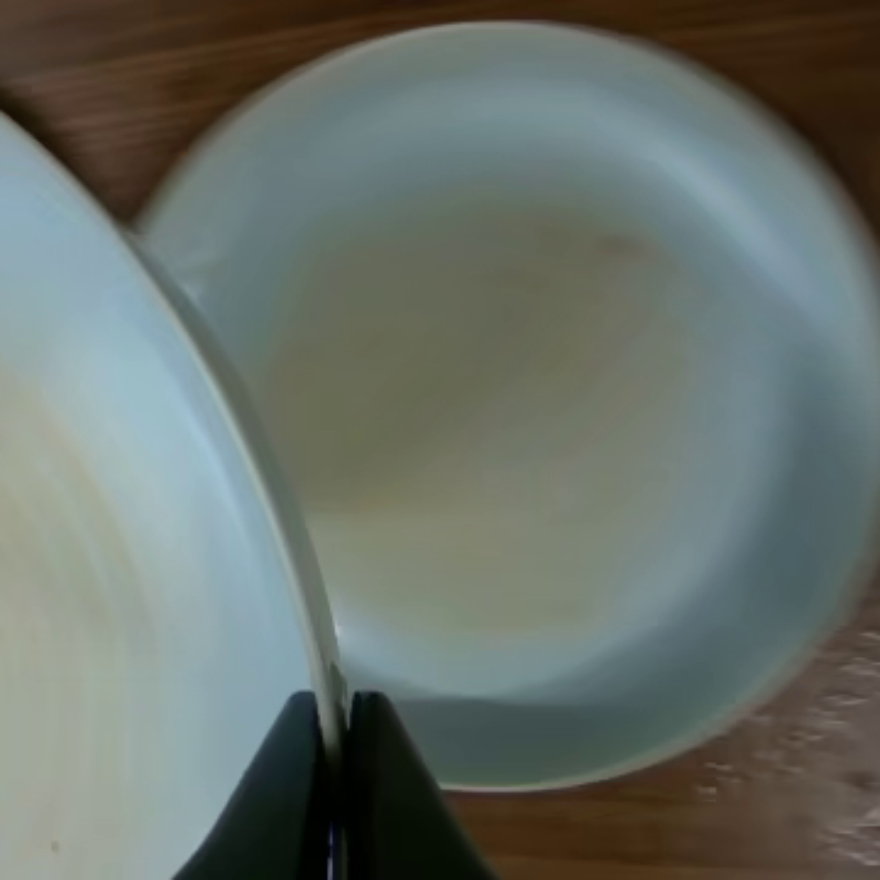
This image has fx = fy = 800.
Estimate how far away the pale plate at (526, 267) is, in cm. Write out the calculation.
Real size: about 15.3 cm
Edge pixels: (302, 498), (865, 237)
Apparent size = sqrt((865 - 302)^2 + (498 - 237)^2) = 621 px
Distance from the camera = focal length * real size / apparent size = 800 * 15.3 / 621 = 19.7 cm
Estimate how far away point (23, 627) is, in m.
0.13
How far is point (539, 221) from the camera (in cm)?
19.7
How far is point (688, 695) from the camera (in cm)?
20.8
